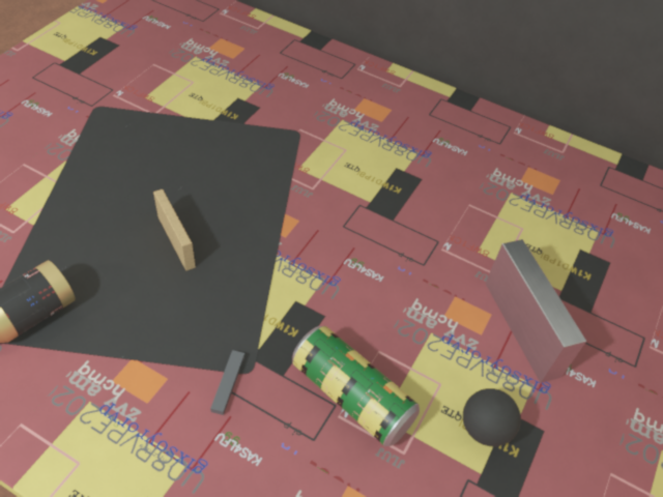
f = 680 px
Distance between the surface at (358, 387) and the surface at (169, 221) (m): 0.298 meters
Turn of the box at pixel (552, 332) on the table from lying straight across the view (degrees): 72°
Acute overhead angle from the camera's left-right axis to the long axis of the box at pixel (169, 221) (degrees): 61°
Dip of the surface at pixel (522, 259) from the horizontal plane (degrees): 0°
